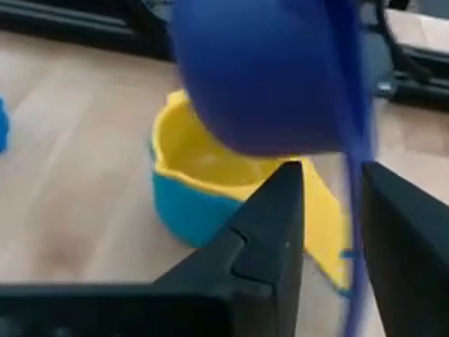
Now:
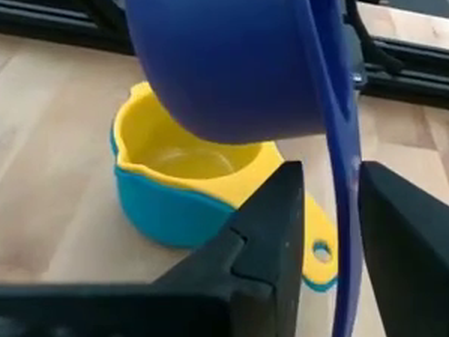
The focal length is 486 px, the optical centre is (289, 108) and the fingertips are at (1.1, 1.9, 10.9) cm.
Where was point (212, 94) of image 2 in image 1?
[248, 116]
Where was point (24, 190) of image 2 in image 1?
[67, 190]
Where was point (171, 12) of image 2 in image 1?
[212, 45]
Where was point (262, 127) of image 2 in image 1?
[287, 142]
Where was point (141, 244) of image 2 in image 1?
[174, 245]
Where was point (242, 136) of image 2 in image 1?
[270, 149]
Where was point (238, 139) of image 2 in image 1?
[266, 151]
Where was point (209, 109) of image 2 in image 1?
[245, 129]
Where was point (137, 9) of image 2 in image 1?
[184, 43]
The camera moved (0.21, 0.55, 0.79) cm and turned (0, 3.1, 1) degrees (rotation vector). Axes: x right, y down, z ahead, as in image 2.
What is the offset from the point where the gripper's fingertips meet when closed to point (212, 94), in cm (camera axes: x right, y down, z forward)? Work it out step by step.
In image 1: (248, 116)
Lens distortion: small
Corrected for the turn = (248, 116) rotated by (0, -3.1, -1) degrees = (222, 117)
Parallax in y = 117 - 94 = 23 px
Pixels from centre = 117 - 108 = 9 px
Depth = (focal length * move down - pixels from centre * move ahead) / parallax = (486 * 0.55 - 9 * 0.79) / 23 = (267.3 - 7.11) / 23 = 260.19 / 23 = 11.3 cm
Right of the camera = (x - centre x) * depth / focal length = (212 - 289) * 11.3 / 486 = -1.8 cm
Down from the camera = (y - centre y) * depth / focal length = (94 - 108) * 11.3 / 486 = -0.3 cm
Offset = (right, down, depth) - fingertips = (-1.8, -0.3, 11.3) - (1.1, 1.9, 10.9) = (-2.9, -2.2, 0.4) cm
Would closing now pinch that exact spot? no
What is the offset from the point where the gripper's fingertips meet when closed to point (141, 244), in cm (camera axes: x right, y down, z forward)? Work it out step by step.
In image 1: (174, 245)
Lens distortion: small
Corrected for the turn = (174, 245) rotated by (0, -3.1, -1) degrees = (148, 249)
Parallax in x = 148 - 141 = 7 px, too small to triangulate
Estimated depth ≈ 25.9 cm
Right of the camera = (x - centre x) * depth / focal length = (141 - 289) * 25.9 / 486 = -7.9 cm
Down from the camera = (y - centre y) * depth / focal length = (244 - 108) * 25.9 / 486 = 7.2 cm
Offset = (right, down, depth) - fingertips = (-7.9, 7.2, 25.9) - (1.1, 1.9, 10.9) = (-9.0, 5.3, 15.0) cm
Would closing now pinch that exact spot? no
